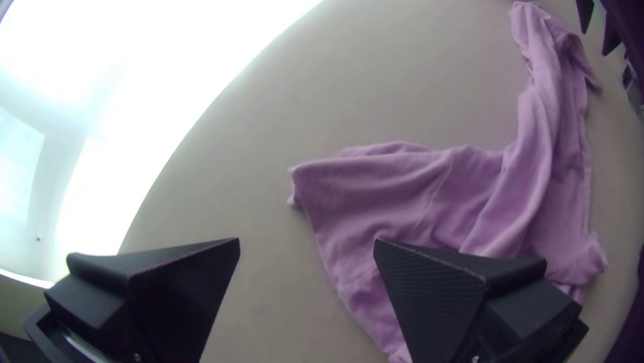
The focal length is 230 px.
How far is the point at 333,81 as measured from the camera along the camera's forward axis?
0.258 metres

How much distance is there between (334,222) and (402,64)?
7.83 inches

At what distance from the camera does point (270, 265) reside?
0.215 m

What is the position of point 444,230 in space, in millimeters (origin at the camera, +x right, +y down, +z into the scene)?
(107, 34, 153)

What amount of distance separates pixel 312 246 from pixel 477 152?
0.170 metres

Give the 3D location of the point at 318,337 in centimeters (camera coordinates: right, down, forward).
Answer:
(1.1, 13.5, 17.5)

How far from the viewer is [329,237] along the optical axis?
0.662 feet

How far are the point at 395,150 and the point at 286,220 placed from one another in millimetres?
122

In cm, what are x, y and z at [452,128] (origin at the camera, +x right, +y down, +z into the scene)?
(14.1, -5.5, 18.6)

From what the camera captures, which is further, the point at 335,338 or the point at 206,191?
the point at 206,191

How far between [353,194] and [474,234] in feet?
0.351

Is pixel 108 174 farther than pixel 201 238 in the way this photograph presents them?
Yes

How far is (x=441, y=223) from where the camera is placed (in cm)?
15.4

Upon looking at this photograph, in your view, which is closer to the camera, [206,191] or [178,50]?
[206,191]

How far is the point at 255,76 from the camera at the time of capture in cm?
31.9

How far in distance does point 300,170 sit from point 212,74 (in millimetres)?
376

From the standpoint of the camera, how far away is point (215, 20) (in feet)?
1.223

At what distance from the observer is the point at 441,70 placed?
0.208 metres

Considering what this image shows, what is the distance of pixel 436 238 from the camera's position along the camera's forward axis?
0.154 m

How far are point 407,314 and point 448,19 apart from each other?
37.2 centimetres

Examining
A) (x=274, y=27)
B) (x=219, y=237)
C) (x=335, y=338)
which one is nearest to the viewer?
(x=335, y=338)

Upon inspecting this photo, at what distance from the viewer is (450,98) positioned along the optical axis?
0.639 feet

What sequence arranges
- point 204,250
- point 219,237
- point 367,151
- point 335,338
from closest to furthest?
1. point 204,250
2. point 335,338
3. point 367,151
4. point 219,237
